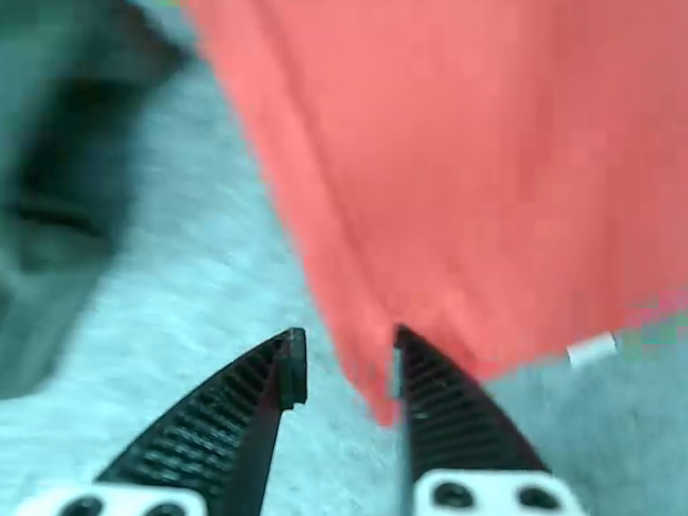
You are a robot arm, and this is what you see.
The direct distance between the dark green shirt near <51, 155> and the point at <213, 483> works out to eleven centimetres.
The direct distance between the point at <127, 219> and the point at <368, 453> works out to eleven centimetres.
The direct distance between the point at <244, 439> and the point at <483, 103> works out to eleven centimetres.
The direct distance between the point at <286, 250> and the point at <309, 315> works out to two centimetres.
In camera coordinates, the dark green shirt near <51, 155> has a depth of fifteen centimetres.
The image puts the point at <244, 439> at a depth of nine centimetres.
